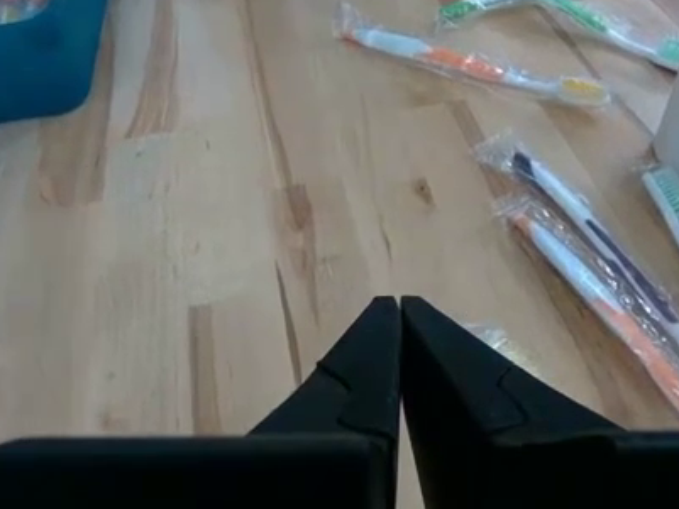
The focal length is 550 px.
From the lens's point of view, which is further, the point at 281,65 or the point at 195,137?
the point at 281,65

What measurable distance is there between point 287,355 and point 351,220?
8.0 centimetres

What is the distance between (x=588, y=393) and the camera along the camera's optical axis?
8.79 inches

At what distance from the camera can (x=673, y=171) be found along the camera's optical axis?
10.87 inches

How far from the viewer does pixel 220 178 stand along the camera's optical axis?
0.308 meters

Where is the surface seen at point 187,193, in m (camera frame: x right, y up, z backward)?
(-0.083, 0.034, -0.303)

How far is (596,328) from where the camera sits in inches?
9.43

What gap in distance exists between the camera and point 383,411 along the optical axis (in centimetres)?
6.3

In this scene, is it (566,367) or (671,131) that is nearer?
(566,367)

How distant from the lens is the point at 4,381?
0.243m

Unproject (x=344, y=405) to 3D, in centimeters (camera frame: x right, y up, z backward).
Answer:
(0.1, -1.7, -6.5)

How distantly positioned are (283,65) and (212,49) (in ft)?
0.184

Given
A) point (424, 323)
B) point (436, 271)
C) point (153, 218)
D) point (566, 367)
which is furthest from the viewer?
point (153, 218)

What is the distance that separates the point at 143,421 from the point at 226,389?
0.114 feet

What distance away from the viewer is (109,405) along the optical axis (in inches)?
9.20

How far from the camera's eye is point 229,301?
26.0 centimetres

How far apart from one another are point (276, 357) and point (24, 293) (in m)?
0.130

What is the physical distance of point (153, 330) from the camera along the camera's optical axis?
0.831 ft

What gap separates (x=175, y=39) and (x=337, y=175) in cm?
18.4

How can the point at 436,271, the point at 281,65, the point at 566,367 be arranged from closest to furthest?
the point at 566,367 < the point at 436,271 < the point at 281,65

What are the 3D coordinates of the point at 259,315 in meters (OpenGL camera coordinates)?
(-0.036, -0.028, -0.255)

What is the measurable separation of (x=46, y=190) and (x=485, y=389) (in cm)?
30.8

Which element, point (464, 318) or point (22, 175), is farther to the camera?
point (22, 175)
